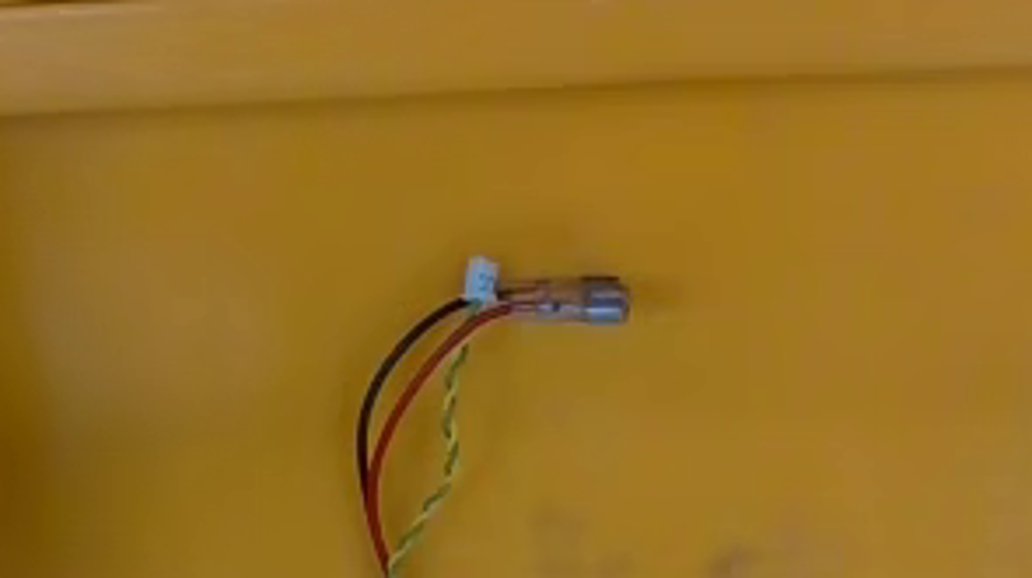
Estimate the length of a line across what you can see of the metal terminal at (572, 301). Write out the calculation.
Physical size: about 2.5 cm
Edges: (498, 301), (627, 301)
Apparent size = 627 - 498 = 129 px
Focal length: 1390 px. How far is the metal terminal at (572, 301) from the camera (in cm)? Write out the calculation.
Distance from the camera = focal length * physical size / apparent size = 1390 * 2.5 / 129 = 26.9 cm
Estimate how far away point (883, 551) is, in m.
0.282
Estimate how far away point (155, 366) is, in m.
0.272
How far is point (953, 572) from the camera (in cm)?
28.3
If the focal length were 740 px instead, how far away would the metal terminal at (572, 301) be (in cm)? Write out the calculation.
Distance from the camera = focal length * physical size / apparent size = 740 * 2.5 / 129 = 14.3 cm
